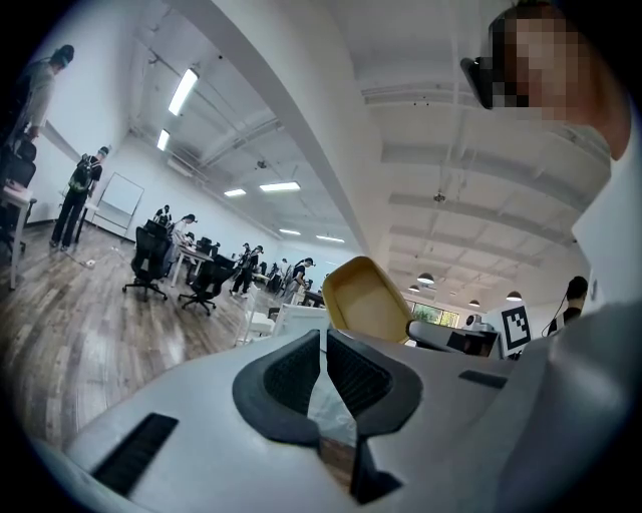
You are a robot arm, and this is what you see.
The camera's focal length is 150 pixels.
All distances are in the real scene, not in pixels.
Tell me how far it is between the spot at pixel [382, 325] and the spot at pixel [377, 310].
0.03m
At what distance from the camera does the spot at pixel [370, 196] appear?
2.44m
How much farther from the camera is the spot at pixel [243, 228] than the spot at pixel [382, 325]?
5.63m
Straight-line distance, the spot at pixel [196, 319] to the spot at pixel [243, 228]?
4.84m
